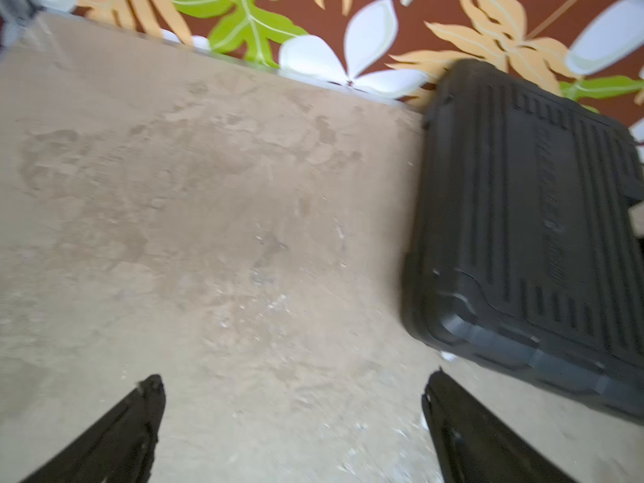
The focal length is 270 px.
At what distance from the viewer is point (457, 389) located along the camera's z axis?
88 mm

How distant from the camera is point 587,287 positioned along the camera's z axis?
11.38 inches

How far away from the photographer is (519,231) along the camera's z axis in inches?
11.52

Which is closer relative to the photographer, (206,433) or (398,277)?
(206,433)

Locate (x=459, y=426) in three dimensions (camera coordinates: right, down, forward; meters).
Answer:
(0.040, 0.051, 0.084)

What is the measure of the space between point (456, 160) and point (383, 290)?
6.16 inches

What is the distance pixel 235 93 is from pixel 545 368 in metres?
0.439

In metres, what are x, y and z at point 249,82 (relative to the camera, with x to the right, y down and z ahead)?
(-0.103, -0.209, 0.370)

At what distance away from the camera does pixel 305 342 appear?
27.3cm

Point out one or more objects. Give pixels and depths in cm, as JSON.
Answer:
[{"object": "black case", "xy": [523, 230], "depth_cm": 29.5}]

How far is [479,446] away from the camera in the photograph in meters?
0.076

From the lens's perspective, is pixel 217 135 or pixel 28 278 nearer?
pixel 28 278

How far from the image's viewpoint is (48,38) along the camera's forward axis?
313 millimetres

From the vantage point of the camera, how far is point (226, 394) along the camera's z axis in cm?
24.0

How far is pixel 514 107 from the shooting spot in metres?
0.370

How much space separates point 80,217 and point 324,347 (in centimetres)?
27.5

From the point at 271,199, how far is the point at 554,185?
1.072 ft

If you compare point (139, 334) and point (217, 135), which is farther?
point (217, 135)
